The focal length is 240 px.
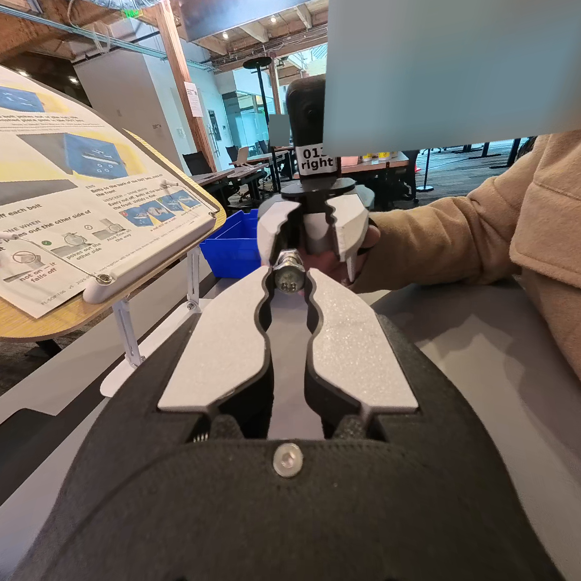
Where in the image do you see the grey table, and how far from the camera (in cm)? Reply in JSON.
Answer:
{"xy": [471, 330], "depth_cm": 33.5}

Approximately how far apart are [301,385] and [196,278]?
254 mm

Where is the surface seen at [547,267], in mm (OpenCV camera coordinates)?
(257, -23, 244)

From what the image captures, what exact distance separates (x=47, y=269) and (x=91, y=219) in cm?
8.1

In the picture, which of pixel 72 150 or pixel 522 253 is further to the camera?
pixel 72 150

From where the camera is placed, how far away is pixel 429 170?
4.450 m

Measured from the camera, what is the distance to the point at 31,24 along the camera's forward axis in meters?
3.754

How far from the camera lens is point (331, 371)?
71 mm

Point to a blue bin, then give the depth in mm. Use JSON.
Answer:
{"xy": [234, 248], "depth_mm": 506}

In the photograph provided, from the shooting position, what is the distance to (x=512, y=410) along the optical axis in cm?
24.2

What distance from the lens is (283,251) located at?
14.6 cm

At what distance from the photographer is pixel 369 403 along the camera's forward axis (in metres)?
0.063

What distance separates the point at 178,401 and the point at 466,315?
0.412 metres

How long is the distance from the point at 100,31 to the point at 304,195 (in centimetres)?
660.3

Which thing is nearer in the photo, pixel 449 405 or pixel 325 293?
pixel 449 405

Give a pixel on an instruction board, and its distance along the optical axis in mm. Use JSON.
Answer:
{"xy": [94, 195], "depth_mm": 291}

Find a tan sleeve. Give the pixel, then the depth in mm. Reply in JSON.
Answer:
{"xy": [456, 226], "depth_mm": 343}

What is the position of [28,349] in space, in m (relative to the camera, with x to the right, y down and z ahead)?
(-1.932, 0.431, 1.796)

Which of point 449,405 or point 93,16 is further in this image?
point 93,16

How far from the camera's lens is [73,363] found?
406 mm

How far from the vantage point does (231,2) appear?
328.9 cm
